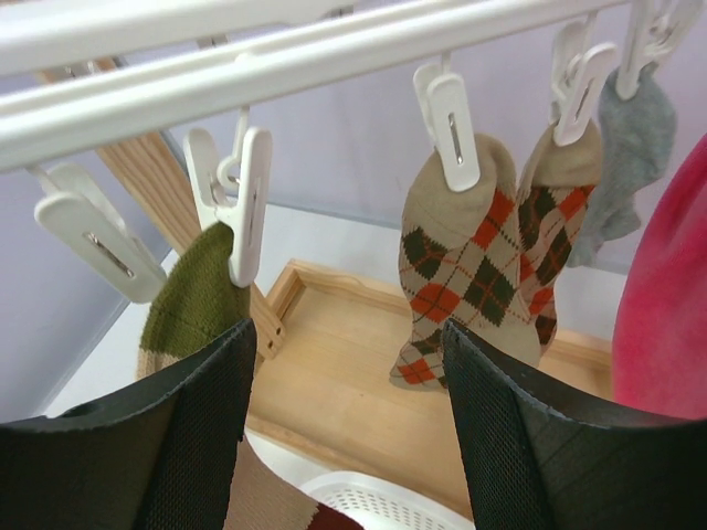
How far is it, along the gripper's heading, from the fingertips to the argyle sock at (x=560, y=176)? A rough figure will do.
3 in
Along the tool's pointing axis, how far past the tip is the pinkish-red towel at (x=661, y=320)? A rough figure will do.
4 in
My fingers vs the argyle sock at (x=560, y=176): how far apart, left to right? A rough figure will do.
Right: 4 in
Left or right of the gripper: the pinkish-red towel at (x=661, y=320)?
Right
